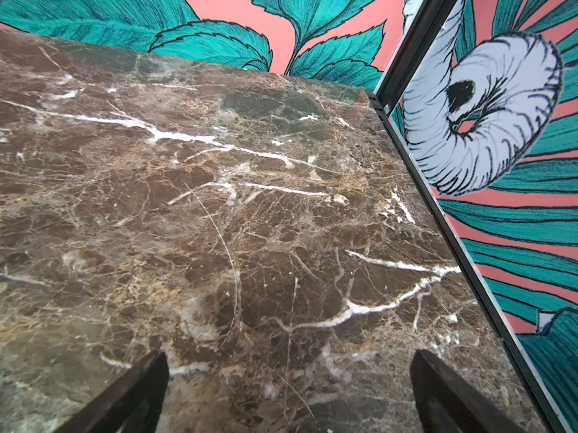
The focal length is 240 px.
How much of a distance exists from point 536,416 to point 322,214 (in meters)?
0.21

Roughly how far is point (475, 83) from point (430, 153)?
0.308 feet

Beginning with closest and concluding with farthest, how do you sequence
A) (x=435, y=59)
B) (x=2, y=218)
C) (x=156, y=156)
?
1. (x=2, y=218)
2. (x=156, y=156)
3. (x=435, y=59)

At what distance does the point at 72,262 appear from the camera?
161mm

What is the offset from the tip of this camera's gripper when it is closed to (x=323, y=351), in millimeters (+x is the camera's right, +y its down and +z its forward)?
(23, 35, 73)

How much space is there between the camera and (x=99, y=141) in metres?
0.22

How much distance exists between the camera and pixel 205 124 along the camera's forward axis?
0.875 feet

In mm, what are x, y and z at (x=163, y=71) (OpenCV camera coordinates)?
(-154, -165, 301)

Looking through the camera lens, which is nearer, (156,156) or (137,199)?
(137,199)

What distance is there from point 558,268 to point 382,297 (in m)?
0.18

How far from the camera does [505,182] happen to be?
278 mm

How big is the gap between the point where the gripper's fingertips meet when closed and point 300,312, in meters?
0.09

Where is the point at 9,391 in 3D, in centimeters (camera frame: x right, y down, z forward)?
(-14.4, 8.4, 12.2)

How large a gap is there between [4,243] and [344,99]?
38.4cm

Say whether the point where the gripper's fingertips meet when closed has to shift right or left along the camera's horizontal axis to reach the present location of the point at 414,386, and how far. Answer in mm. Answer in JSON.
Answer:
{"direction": "right", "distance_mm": 48}

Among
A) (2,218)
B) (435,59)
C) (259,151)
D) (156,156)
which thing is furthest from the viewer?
(435,59)

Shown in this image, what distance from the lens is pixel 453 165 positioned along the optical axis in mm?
339

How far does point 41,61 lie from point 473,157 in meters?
0.51

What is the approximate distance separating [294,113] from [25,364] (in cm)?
31.3

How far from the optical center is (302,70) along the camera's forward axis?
40.7 cm

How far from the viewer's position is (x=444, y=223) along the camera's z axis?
11.44 inches

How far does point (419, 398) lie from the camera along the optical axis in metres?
0.09

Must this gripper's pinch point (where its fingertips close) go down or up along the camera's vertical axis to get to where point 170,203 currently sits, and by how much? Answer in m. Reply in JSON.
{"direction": "up", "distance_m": 0.063}

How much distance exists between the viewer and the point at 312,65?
0.40 meters

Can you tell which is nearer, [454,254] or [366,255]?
[366,255]

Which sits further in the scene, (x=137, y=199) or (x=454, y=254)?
(x=454, y=254)

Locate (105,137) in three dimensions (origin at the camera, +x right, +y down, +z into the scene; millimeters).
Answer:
(-170, -68, 225)
